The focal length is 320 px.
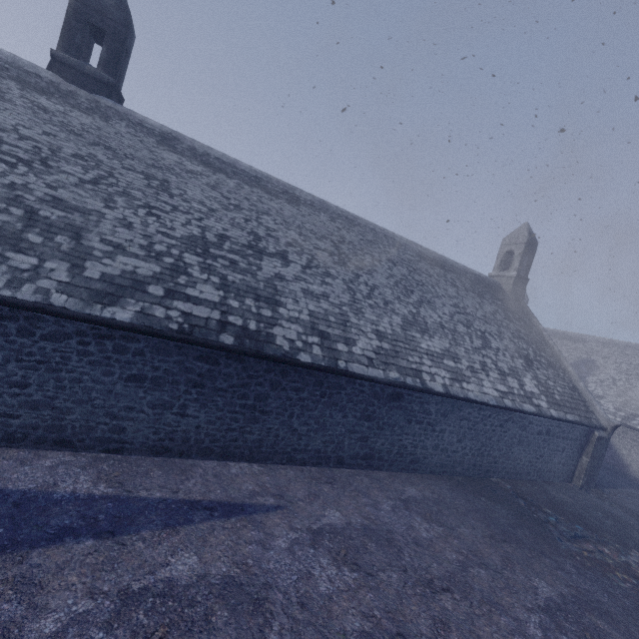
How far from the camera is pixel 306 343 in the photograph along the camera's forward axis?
8.64 m

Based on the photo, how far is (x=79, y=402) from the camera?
257 inches

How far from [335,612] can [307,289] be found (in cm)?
754

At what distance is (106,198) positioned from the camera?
27.7ft

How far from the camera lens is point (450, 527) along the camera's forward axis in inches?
317

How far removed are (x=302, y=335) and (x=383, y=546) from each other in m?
5.09

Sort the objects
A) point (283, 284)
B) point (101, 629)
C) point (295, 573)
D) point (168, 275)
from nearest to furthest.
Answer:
point (101, 629) < point (295, 573) < point (168, 275) < point (283, 284)

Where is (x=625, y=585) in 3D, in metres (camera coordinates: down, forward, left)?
(6.55, 7.86, -7.53)

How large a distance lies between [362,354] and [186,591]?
6562 mm

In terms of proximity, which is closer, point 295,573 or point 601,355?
point 295,573

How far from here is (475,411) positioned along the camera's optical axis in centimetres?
1137

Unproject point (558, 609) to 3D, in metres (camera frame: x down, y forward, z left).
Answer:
(5.76, 6.34, -4.74)

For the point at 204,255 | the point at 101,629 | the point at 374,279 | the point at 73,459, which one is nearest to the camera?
the point at 101,629

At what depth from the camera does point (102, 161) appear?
9.33m

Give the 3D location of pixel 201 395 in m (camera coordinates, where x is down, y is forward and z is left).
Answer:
(1.79, 7.48, 2.77)

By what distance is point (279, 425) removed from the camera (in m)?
8.40

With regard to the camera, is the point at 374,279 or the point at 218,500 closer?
the point at 218,500

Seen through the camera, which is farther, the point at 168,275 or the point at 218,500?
the point at 168,275

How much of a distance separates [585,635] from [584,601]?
121cm

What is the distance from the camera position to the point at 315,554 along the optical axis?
5.85m

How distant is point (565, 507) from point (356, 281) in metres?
11.2

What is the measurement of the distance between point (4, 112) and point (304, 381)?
1079 centimetres

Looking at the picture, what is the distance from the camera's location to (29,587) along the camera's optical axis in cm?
395
